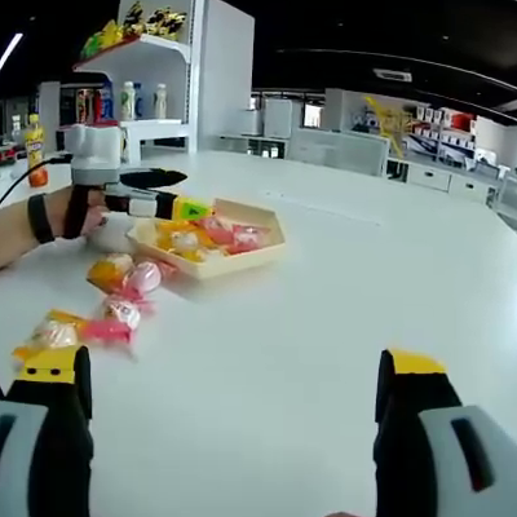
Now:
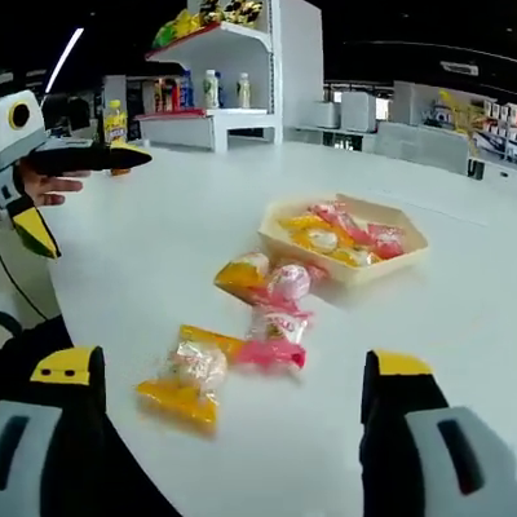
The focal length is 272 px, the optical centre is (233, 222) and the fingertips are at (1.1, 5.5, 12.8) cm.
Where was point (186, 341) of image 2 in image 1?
[50, 320]
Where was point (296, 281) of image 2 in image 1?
[145, 275]
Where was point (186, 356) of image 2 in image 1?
[47, 329]
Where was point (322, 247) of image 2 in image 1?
[179, 246]
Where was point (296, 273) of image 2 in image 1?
[147, 269]
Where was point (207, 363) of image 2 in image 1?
[59, 334]
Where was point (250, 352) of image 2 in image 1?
[92, 329]
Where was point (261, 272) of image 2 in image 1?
[120, 268]
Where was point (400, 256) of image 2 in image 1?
[249, 252]
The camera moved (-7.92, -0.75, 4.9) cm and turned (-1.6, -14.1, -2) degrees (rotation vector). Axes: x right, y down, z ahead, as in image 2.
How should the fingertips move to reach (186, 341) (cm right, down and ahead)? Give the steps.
In image 1: (50, 320)
Lens distortion: too large to triangulate
Depth by eye ≈ 17.0 cm
Right of the camera ≈ -3.1 cm
Down from the camera ≈ 8.1 cm
From the fingertips = (right, down, depth) - fingertips = (-3.1, 8.1, 17.0) - (1.1, 5.5, 12.8) = (-4.2, 2.6, 4.2) cm
Between the fingers? no
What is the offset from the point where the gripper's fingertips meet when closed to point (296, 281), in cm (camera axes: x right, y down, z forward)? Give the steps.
In image 1: (145, 275)
Lens distortion: too large to triangulate
Depth by eye ≈ 22.9 cm
Right of the camera ≈ 5.5 cm
Down from the camera ≈ 5.1 cm
From the fingertips = (right, down, depth) - fingertips = (5.5, 5.1, 22.9) - (1.1, 5.5, 12.8) = (4.4, -0.4, 10.1) cm
Between the fingers? no
